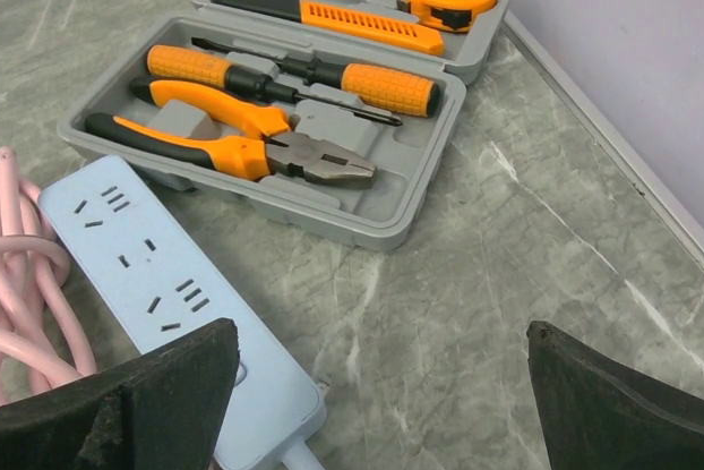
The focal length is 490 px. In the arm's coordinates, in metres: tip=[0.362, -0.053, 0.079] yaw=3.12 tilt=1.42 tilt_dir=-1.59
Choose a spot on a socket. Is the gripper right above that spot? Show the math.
Socket: pixel (163, 288)
Where the gripper would land: (390, 402)
Offset right in the picture ~ -0.096 m
Offset up in the picture ~ 0.039 m
Picture right, in the arm's axes = (cos(yaw), sin(yaw)) = (cos(3.12), sin(3.12)) = (-1.000, 0.022)
Picture up, in the arm's axes = (-sin(yaw), cos(yaw)) = (-0.022, -1.000)
Move = offset right * picture right + offset up * picture up = -0.096 * (-1.000, 0.022) + 0.039 * (-0.022, -1.000) = (0.095, -0.041) m
Target = tip + move = (0.362, -0.053) + (0.095, -0.041) = (0.457, -0.094) m
Distance to move = sqrt(0.095**2 + (-0.041)**2) = 0.103 m
Lined up (within 0.02 m)? 0.103 >= 0.02, so no
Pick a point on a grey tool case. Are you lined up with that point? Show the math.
Grey tool case: pixel (362, 218)
Where the gripper would land: (390, 402)
Offset right in the picture ~ -0.015 m
Offset up in the picture ~ 0.089 m
Picture right, in the arm's axes = (cos(yaw), sin(yaw)) = (cos(3.12), sin(3.12)) = (-1.000, 0.022)
Picture up, in the arm's axes = (-sin(yaw), cos(yaw)) = (-0.022, -1.000)
Move = offset right * picture right + offset up * picture up = -0.015 * (-1.000, 0.022) + 0.089 * (-0.022, -1.000) = (0.013, -0.089) m
Target = tip + move = (0.362, -0.053) + (0.013, -0.089) = (0.375, -0.142) m
Distance to move = sqrt(0.013**2 + (-0.089)**2) = 0.090 m
Lined up (within 0.02 m)? 0.090 >= 0.02, so no
